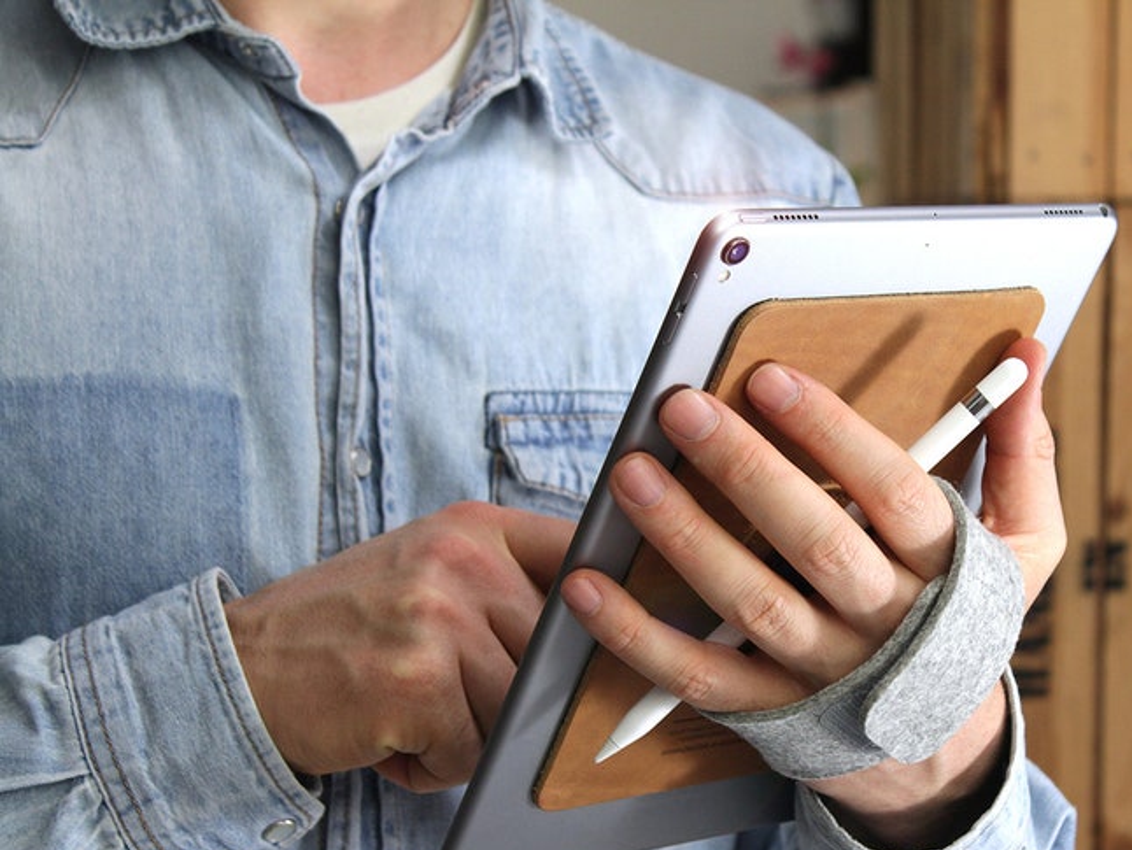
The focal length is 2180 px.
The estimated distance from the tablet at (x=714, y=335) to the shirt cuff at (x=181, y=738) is 8.8 inches.
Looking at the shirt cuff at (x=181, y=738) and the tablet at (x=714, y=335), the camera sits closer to the tablet.
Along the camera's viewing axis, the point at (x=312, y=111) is 30.1 inches out.
